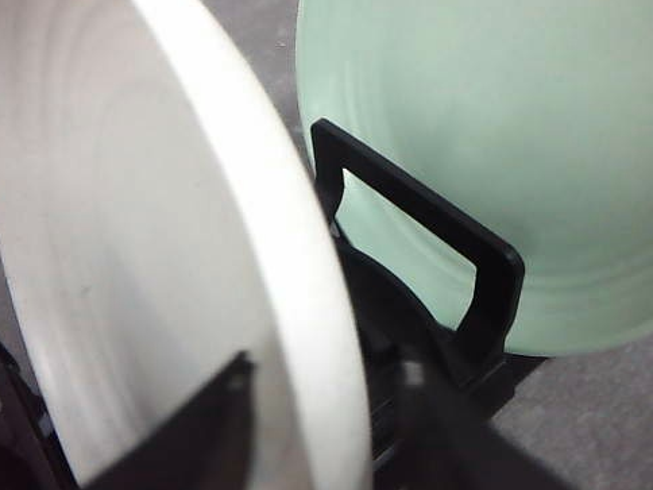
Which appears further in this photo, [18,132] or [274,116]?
[18,132]

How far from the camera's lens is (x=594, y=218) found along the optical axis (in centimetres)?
21.4

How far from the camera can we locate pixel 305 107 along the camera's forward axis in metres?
0.29

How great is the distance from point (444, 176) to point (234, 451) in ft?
0.64

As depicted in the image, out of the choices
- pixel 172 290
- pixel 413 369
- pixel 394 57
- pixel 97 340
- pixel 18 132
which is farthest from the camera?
pixel 394 57

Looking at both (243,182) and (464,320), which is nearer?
(243,182)

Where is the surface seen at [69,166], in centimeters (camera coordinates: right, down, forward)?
(-9.1, -2.8, 21.6)

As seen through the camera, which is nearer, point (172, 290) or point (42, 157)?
point (172, 290)

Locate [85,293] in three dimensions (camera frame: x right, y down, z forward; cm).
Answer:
(-9.4, 1.9, 24.0)

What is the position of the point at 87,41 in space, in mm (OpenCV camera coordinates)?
(-68, -58, 174)

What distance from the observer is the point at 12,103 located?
0.21 meters

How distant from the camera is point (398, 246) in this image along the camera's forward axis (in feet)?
0.88

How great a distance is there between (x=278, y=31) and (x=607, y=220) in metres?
0.31

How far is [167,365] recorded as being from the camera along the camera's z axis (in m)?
0.20

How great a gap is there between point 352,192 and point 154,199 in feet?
0.40

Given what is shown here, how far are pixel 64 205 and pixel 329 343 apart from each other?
0.558 ft

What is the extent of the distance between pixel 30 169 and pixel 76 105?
0.149ft

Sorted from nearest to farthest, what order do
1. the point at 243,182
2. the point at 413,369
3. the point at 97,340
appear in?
1. the point at 243,182
2. the point at 413,369
3. the point at 97,340

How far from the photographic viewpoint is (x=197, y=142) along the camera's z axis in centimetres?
14.2

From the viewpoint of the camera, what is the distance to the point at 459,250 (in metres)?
0.21

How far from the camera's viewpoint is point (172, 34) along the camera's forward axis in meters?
0.09

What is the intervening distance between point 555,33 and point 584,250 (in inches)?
3.05

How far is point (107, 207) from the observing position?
207 mm
